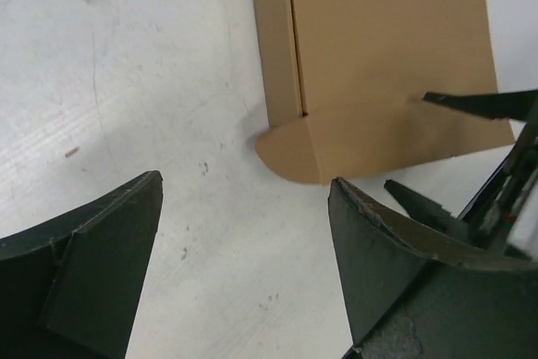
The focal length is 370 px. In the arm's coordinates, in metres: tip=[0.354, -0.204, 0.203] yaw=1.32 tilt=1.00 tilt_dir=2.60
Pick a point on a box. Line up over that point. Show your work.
Box: at (372, 17)
Spot straight below the gripper: (165, 169)
Gap right in the image ≈ 0.172 m
Gap up in the image ≈ 0.142 m
Image right, in the arm's axes = (cos(yaw), sin(yaw)) = (cos(1.32), sin(1.32)) = (0.248, 0.969)
Image up, in the arm's axes = (-sin(yaw), cos(yaw)) = (-0.969, 0.248)
Move = gap right × image right + gap up × image up = 0.172 × (0.248, 0.969) + 0.142 × (-0.969, 0.248) = (-0.095, 0.202) m
Goal = tip + move = (0.354, -0.204) + (-0.095, 0.202) = (0.259, -0.002) m
Length of the move = √((-0.095)² + 0.202²) = 0.223 m
Lined up before moving (within 0.02 m)? 0.223 ≥ 0.02, so no
